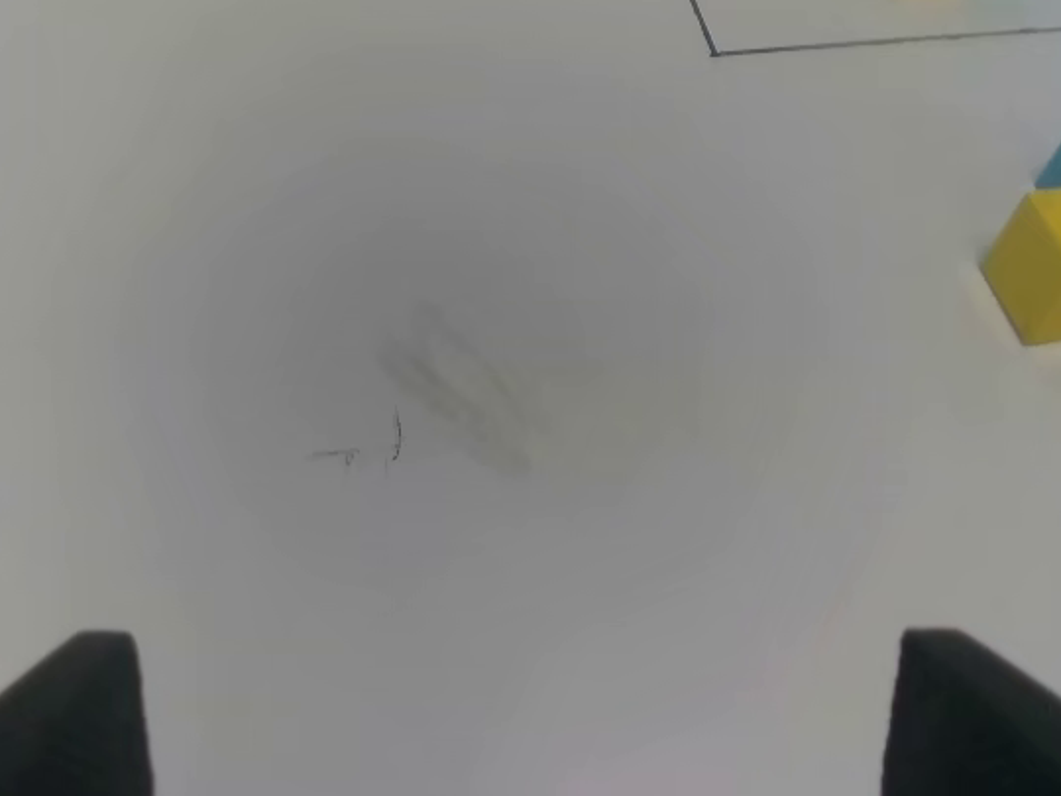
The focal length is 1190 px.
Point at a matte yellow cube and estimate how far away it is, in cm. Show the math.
Pixel: (1050, 262)
Edges: (1048, 191), (1048, 341)
Size in pixels = 341 - 191 = 150 px
True size ~ 5.4 cm
Distance from the camera = focal length * true size / size in pixels = 1190 * 5.4 / 150 = 42.8 cm
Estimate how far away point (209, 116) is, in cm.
47.8
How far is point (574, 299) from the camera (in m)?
0.44
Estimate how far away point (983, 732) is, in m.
0.10
